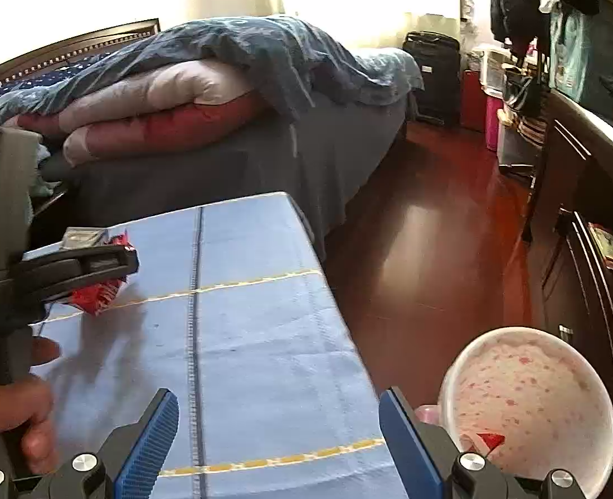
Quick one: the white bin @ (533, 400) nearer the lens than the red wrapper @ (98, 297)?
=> No
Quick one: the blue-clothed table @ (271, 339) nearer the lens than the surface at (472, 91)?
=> Yes
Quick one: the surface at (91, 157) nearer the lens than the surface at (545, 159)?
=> Yes
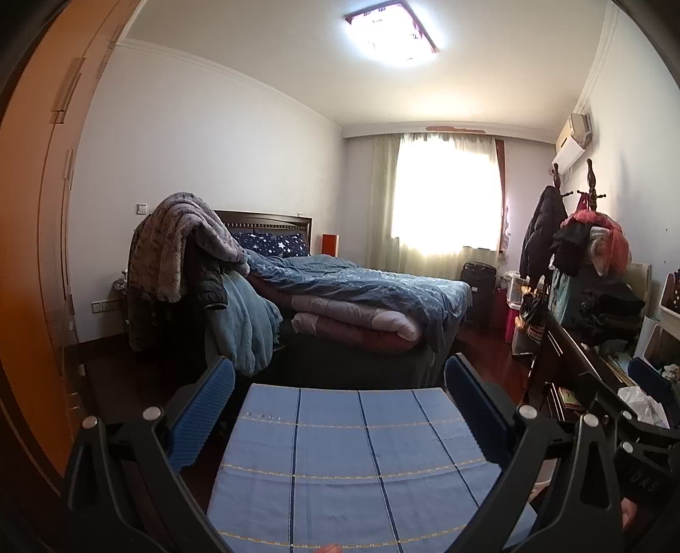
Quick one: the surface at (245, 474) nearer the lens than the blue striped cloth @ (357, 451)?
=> Yes
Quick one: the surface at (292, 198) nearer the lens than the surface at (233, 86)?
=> No
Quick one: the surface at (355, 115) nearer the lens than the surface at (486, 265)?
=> No
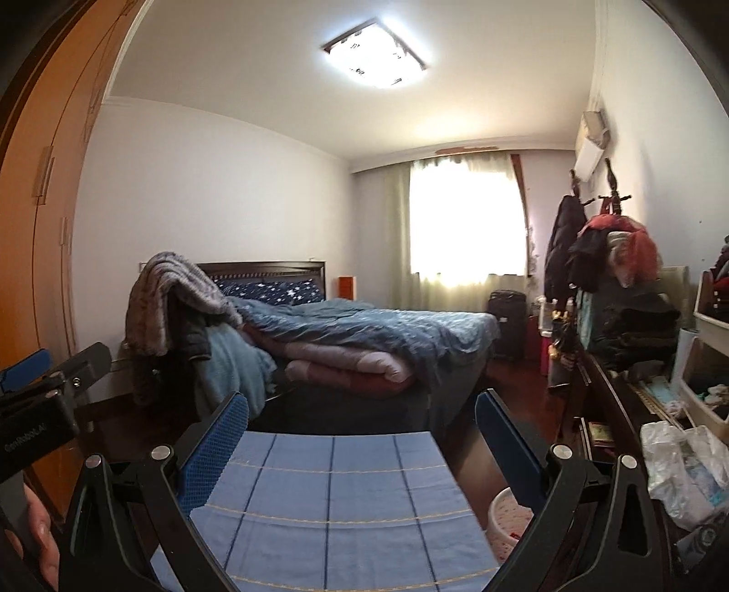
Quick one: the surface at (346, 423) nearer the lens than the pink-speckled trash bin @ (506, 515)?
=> No
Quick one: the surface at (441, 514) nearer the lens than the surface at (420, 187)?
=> Yes
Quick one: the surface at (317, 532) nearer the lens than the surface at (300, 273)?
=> Yes
